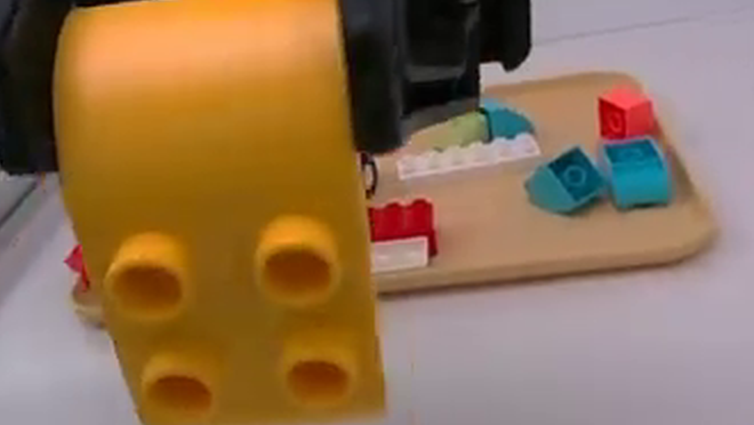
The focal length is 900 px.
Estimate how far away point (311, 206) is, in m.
0.093
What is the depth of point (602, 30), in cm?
81.9
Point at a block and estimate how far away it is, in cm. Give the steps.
Location: (570, 181)
Opposite edges: (536, 205), (595, 165)
Apparent span = √((595 − 536)² + (205 − 165)²) = 71 px
Physical span ≈ 4.3 cm
Distance from the camera = focal length × physical span / apparent span = 900 × 4.3 / 71 = 54.5 cm
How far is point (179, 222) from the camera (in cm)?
9.4
